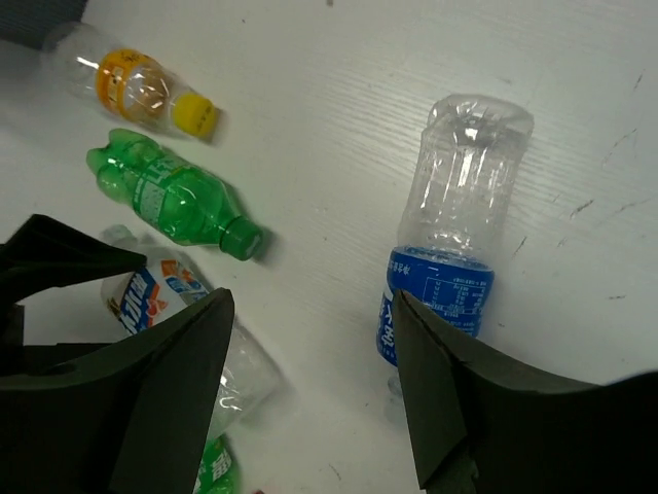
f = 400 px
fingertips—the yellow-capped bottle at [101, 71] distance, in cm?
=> approximately 29.5 cm
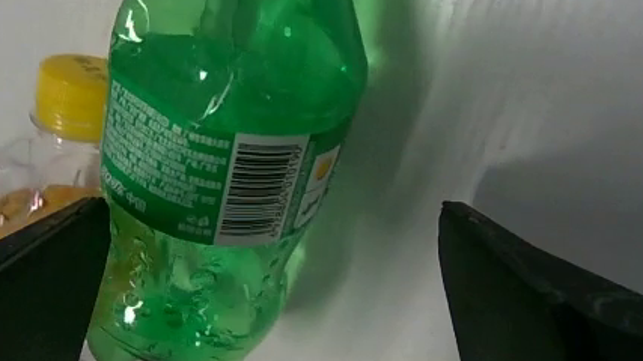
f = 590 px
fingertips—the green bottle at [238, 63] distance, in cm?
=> approximately 4.5 cm
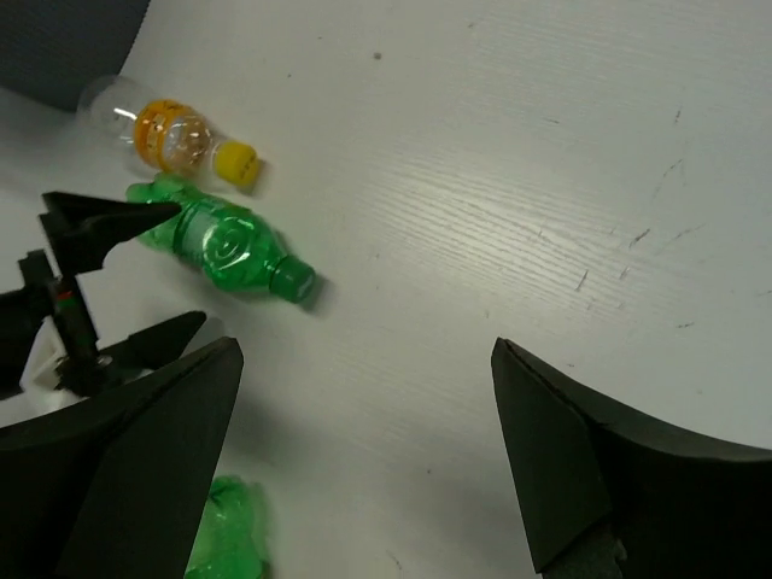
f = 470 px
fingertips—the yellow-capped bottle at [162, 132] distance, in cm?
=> approximately 30.2 cm
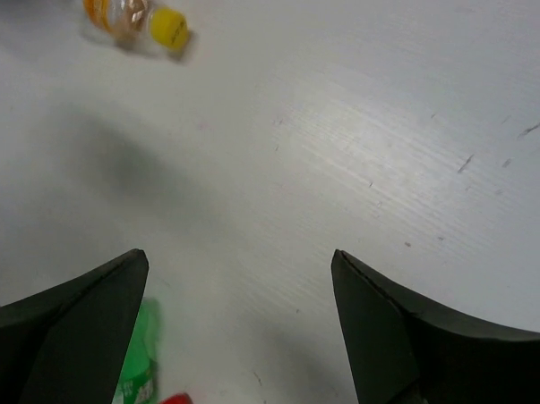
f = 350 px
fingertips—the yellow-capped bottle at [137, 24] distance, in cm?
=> approximately 27.9 cm
